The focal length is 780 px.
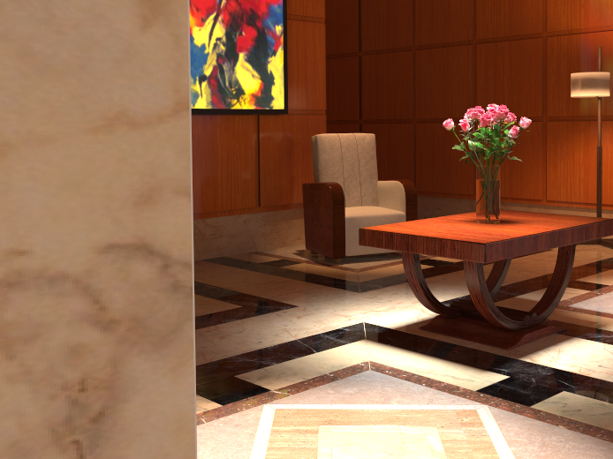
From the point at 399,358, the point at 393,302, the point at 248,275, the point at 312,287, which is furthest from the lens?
the point at 248,275

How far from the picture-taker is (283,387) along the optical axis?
3.16m

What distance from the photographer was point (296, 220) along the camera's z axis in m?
6.75

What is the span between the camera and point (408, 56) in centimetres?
854

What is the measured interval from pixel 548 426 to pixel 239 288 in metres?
2.65

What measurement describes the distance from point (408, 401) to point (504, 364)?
642mm

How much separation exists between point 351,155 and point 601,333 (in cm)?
285

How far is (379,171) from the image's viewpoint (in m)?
9.04

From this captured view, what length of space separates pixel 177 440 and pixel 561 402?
2.90m

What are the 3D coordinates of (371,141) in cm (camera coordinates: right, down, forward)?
(53, -72, 639)

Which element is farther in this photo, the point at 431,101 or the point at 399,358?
the point at 431,101

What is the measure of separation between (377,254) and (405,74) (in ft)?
10.1

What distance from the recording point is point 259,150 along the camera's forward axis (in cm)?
640

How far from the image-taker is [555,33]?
725 cm

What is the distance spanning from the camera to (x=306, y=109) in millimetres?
6662

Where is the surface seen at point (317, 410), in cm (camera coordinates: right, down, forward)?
(4, 65, 292)

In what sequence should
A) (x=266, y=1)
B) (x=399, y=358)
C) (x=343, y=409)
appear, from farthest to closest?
(x=266, y=1), (x=399, y=358), (x=343, y=409)

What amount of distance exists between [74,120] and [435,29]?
8385mm

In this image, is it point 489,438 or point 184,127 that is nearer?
point 184,127

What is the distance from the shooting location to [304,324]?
413 centimetres

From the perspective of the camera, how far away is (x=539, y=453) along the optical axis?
99.4 inches

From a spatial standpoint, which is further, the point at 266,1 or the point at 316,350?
the point at 266,1

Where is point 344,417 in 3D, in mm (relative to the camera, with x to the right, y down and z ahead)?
(136, 661, 2845)
